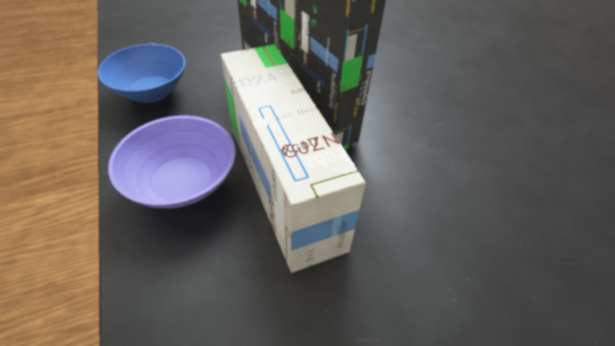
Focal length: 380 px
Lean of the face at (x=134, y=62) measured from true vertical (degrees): 35°
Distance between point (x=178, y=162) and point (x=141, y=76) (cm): 14.3 centimeters
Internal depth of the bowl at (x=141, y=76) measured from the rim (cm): 2.8 centimeters
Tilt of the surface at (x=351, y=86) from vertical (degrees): 0°
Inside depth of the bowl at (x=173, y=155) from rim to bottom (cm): 2.8 centimeters
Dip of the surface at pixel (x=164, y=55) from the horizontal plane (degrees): 61°
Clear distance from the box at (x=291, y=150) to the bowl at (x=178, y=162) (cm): 0.9 centimeters
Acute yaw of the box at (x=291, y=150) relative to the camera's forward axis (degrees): 25°
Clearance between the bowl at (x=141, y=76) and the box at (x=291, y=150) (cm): 6.7 centimeters
